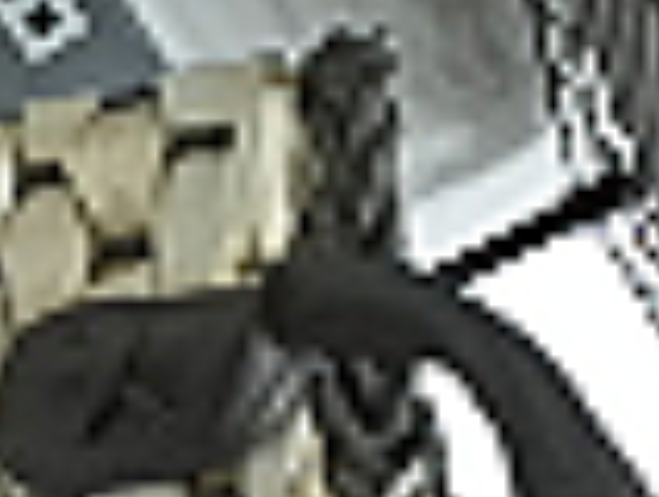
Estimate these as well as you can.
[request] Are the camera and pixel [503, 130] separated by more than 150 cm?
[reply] Nope.
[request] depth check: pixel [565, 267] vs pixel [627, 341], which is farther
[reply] That's pixel [627, 341].
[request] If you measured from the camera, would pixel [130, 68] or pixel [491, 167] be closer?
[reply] Pixel [130, 68].
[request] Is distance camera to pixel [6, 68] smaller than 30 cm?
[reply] Nope.
